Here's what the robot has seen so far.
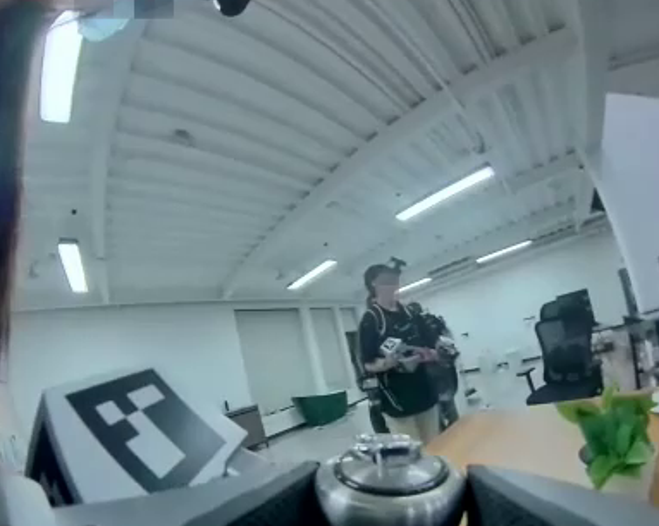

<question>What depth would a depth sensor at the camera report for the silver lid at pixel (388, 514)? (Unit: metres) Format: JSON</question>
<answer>{"estimate_m": 0.05}</answer>
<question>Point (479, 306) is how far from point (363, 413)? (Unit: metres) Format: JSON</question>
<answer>{"estimate_m": 2.91}</answer>
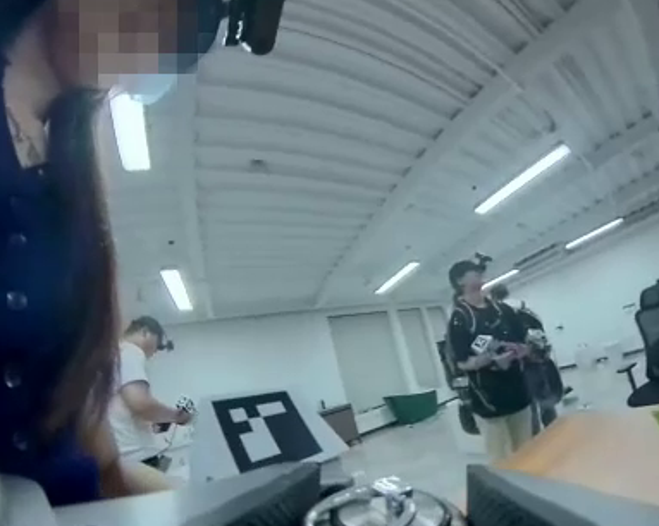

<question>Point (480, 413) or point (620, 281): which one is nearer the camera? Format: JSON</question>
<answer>{"estimate": "point (480, 413)"}</answer>
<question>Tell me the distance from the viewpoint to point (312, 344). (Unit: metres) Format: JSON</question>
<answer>{"estimate_m": 4.41}</answer>
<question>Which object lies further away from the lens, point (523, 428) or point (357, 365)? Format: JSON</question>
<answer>{"estimate": "point (357, 365)"}</answer>
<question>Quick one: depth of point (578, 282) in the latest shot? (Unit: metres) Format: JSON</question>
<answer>{"estimate_m": 3.40}</answer>
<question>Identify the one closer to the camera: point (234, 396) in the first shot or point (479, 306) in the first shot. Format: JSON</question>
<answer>{"estimate": "point (234, 396) in the first shot"}</answer>
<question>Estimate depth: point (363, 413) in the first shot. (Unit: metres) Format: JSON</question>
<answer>{"estimate_m": 3.91}</answer>
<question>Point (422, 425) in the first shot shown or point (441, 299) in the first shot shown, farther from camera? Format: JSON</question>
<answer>{"estimate": "point (441, 299) in the first shot shown"}</answer>
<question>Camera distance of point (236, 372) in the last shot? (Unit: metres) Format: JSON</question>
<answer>{"estimate_m": 3.98}</answer>
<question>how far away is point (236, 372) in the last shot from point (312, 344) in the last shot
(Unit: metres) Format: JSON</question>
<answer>{"estimate_m": 1.34}</answer>
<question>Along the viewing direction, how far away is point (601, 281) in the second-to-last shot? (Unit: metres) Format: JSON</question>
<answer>{"estimate_m": 3.01}</answer>
